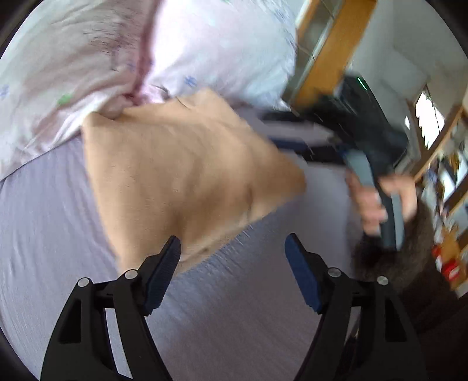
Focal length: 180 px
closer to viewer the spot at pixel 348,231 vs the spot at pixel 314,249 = spot at pixel 314,249
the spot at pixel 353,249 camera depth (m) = 0.229
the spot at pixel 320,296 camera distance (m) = 0.061
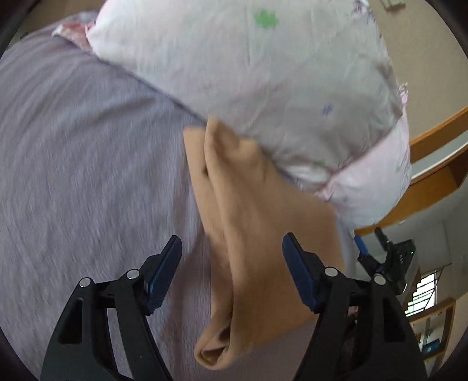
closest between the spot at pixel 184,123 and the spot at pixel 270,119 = spot at pixel 184,123
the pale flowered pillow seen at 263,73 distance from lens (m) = 0.160
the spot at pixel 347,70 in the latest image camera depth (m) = 0.157
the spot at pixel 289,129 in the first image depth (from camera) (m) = 0.436
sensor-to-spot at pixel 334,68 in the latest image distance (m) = 0.156
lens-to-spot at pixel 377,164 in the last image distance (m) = 0.364
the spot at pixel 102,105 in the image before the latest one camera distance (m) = 0.189
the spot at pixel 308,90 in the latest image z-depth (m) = 0.178
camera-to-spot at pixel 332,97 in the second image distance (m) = 0.188
